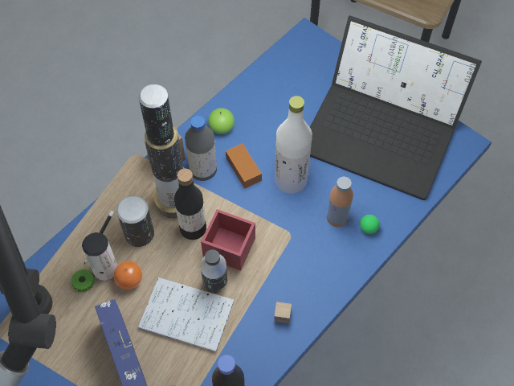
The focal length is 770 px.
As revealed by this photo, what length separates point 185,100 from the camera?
9.023 feet

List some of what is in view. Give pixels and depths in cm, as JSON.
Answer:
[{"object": "bottle", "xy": [189, 207], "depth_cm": 158.8}]

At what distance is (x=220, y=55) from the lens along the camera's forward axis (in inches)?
112.25

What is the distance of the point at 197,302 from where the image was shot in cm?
163.0

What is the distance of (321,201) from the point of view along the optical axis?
5.782ft

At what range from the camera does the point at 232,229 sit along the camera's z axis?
170.9cm

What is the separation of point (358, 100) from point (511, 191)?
93.6 centimetres

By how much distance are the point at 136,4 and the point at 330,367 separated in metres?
1.58

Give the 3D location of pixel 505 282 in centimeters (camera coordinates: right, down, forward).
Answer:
(77.6, 28.0, 240.9)

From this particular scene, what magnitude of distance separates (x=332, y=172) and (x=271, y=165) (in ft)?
0.48

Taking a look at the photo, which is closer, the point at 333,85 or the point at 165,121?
the point at 165,121

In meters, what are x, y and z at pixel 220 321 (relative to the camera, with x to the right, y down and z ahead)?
(-0.076, 0.267, 1.610)

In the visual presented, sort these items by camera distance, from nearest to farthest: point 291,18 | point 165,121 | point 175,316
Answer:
point 165,121 → point 175,316 → point 291,18

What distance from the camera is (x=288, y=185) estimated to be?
1.74m

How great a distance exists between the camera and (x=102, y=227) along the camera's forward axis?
5.640ft

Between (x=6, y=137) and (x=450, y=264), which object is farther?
(x=6, y=137)

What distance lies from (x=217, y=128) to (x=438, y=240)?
1.00m

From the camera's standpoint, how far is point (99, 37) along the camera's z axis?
9.495 ft
